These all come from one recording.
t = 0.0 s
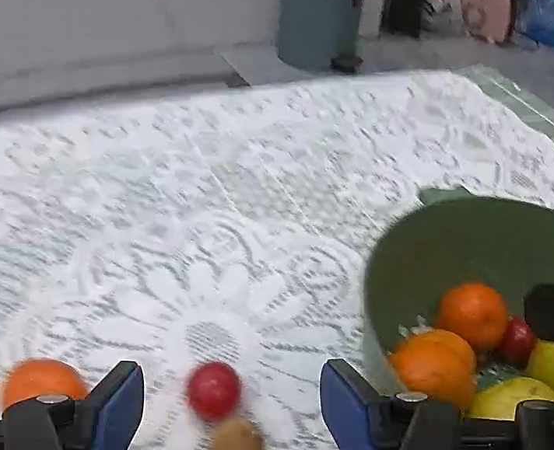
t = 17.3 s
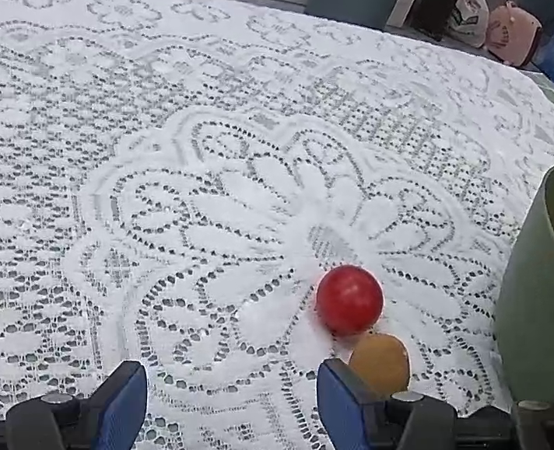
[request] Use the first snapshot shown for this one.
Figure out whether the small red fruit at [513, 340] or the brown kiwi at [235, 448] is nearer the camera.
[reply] the brown kiwi
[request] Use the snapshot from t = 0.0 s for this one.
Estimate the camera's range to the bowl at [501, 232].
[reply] roughly 344 millimetres
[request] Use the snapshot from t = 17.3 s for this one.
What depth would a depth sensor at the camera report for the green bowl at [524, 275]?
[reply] roughly 249 millimetres
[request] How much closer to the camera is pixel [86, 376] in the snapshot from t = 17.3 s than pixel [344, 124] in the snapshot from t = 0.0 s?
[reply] 373 millimetres
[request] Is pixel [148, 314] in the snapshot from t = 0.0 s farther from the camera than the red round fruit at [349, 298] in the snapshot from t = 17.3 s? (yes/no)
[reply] yes
